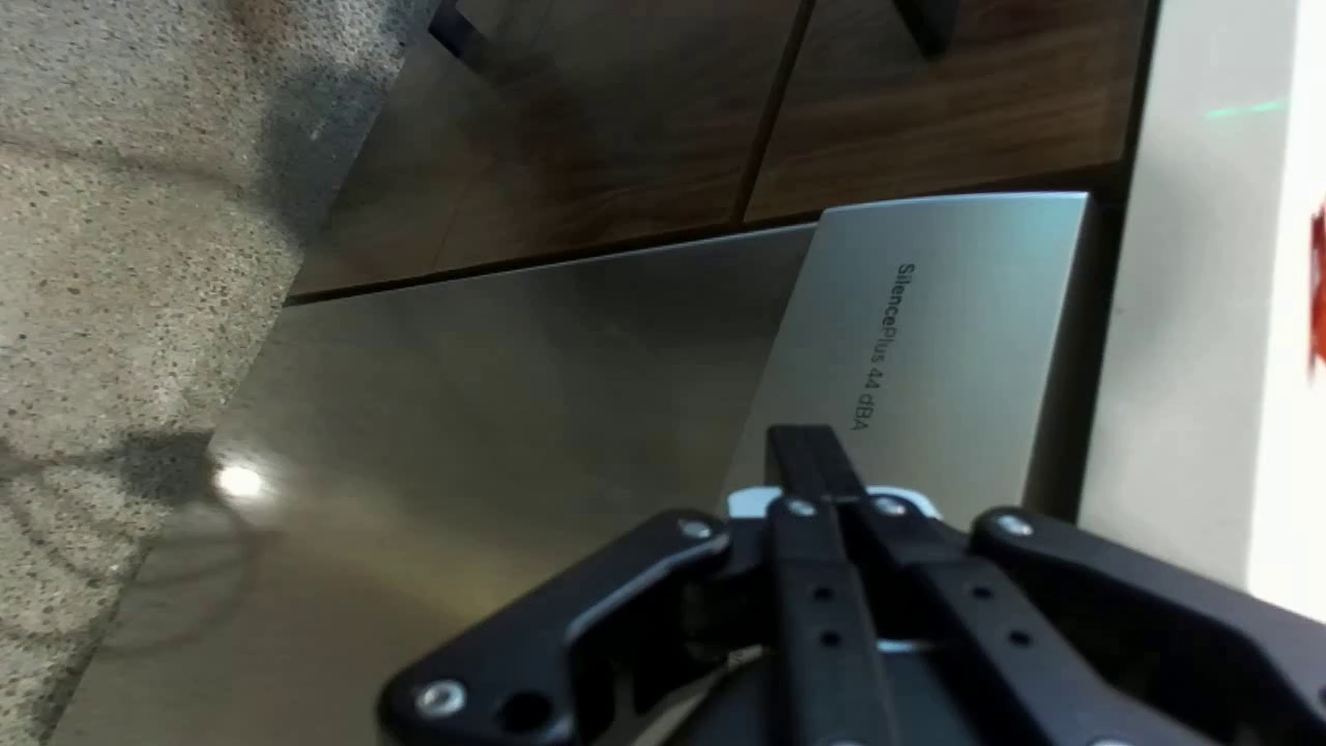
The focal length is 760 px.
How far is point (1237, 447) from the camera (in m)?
0.180
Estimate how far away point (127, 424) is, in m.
0.727
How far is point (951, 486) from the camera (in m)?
0.210
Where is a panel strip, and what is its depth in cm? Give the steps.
Position in the image: (962, 320)
Edge pixels: (774, 345), (1055, 363)
Span in pixels = √((1055 − 774)² + (363 − 345)²) = 282 px
Real span ≈ 8.9 cm
Distance from the camera = focal length × real span ÷ span in pixels = 760 × 8.9 ÷ 282 = 24.0 cm
